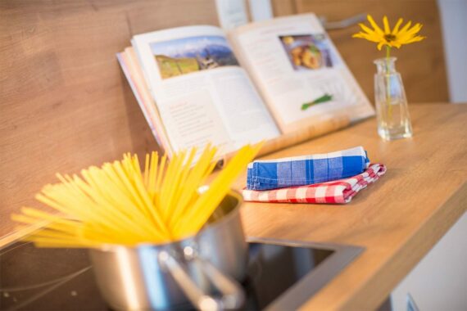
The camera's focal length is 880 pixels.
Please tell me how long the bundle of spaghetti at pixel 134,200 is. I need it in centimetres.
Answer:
about 29.0 cm
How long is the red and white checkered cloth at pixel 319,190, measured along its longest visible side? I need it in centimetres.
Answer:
about 18.7 cm
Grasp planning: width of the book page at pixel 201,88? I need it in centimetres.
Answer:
about 16.2 cm
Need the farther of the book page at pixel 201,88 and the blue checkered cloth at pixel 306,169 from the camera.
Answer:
the book page
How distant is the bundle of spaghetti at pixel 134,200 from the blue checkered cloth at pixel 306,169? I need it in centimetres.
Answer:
about 27.9 cm
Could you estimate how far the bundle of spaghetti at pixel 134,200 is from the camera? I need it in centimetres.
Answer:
about 101.5 cm
